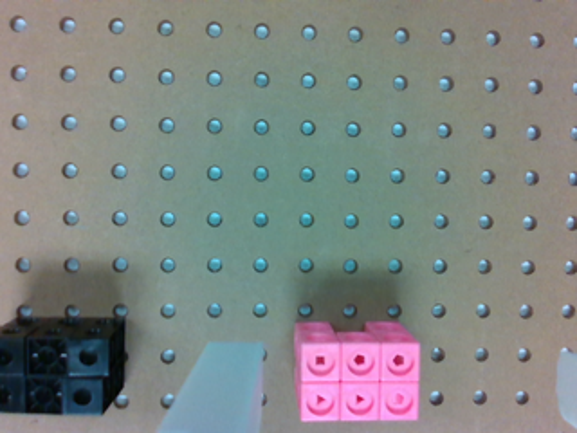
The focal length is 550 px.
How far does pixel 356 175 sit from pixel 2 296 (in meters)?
0.202

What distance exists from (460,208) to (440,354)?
8.4 cm

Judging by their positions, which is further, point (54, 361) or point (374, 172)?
point (374, 172)

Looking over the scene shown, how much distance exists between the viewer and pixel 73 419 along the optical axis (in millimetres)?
305

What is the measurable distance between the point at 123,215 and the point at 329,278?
4.64 inches

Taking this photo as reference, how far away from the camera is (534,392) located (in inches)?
12.68

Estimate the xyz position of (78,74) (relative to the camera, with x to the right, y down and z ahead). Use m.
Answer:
(-0.111, -0.074, 0.293)

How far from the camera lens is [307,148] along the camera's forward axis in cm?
30.3

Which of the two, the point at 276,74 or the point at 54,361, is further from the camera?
the point at 276,74

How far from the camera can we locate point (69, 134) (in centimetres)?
29.5

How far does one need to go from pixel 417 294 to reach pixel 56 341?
7.47 inches

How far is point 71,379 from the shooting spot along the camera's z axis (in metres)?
0.267

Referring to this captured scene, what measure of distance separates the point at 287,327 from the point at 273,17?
169mm

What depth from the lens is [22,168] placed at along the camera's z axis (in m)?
0.295

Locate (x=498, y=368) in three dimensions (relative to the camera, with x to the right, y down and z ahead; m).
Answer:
(0.120, 0.088, 0.320)

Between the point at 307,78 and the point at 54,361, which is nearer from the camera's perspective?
the point at 54,361

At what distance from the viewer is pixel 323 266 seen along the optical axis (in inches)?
12.15

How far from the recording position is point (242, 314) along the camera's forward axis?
30.7cm

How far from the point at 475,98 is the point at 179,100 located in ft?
0.532

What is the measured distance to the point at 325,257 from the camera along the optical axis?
0.308m

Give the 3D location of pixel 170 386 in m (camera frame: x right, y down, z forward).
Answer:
(-0.066, 0.095, 0.308)
